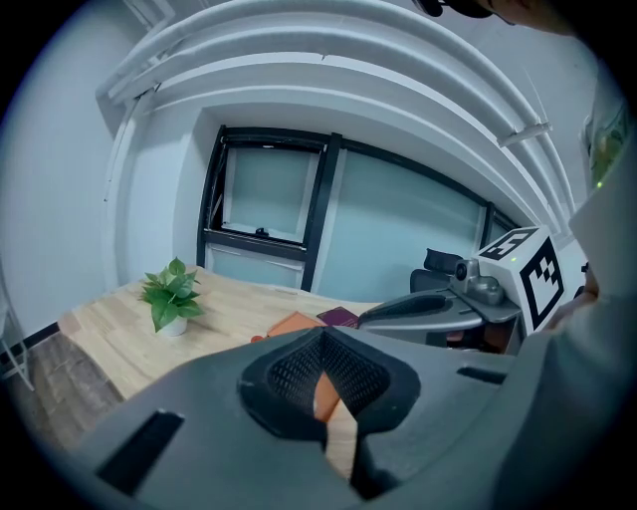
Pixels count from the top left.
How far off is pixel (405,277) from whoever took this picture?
118 cm.
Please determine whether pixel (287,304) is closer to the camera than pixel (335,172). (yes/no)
Yes.
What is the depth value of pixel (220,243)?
105 cm.
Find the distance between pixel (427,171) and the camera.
97 cm.
